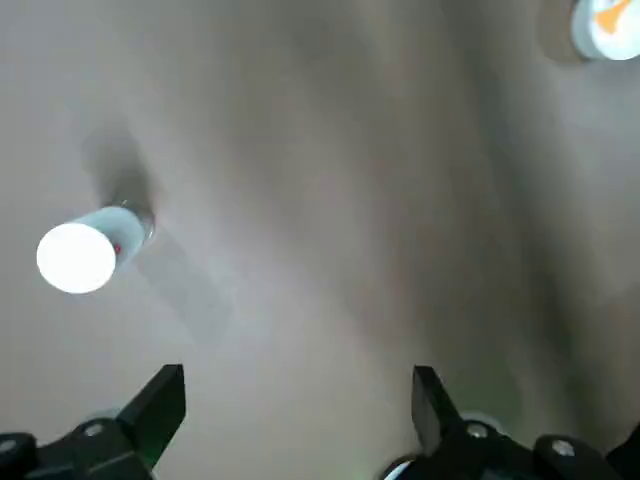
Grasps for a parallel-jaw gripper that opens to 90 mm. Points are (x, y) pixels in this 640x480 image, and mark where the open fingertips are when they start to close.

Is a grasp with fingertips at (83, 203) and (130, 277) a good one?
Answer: Yes

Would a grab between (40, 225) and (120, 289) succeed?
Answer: Yes

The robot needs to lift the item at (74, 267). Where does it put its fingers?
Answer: [[58, 213], [119, 285]]

